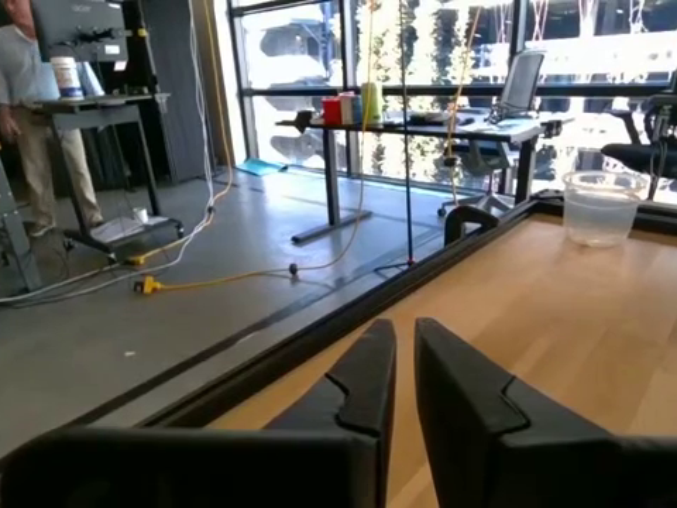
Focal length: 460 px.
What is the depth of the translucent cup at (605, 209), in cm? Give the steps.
Physical span ≈ 10.5 cm
Edges: (605, 172), (605, 246)
Span in pixels = 246 - 172 = 74 px
Distance = focal length * physical span / span in pixels = 460 * 10.5 / 74 = 65.3 cm
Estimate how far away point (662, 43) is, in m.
2.433
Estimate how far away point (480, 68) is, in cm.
307.6
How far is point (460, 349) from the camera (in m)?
0.084
